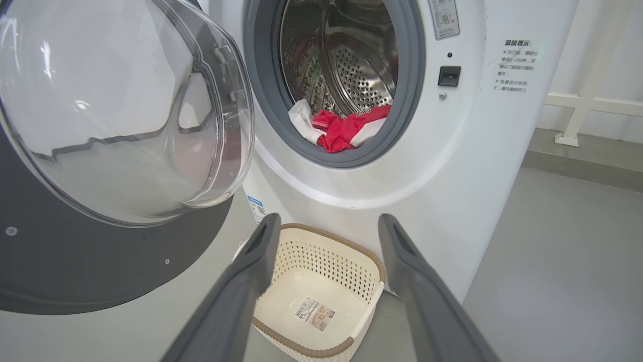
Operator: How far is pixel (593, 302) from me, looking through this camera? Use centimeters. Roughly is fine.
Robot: around 49 cm
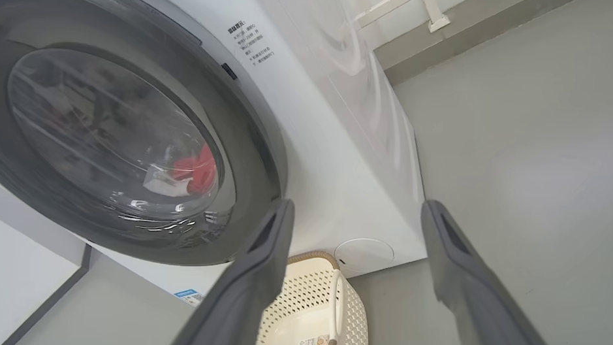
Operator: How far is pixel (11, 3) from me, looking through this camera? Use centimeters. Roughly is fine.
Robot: around 33 cm
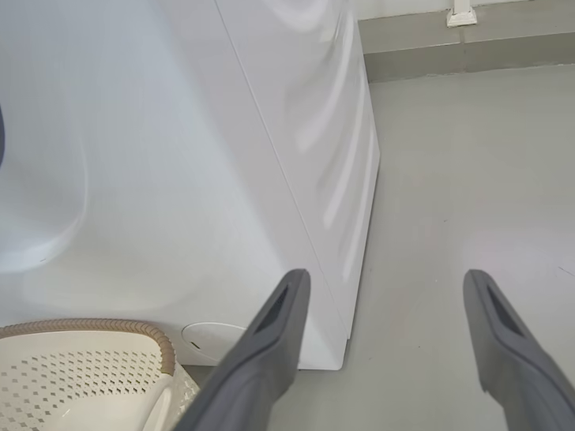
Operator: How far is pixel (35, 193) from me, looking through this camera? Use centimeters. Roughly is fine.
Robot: around 34 cm
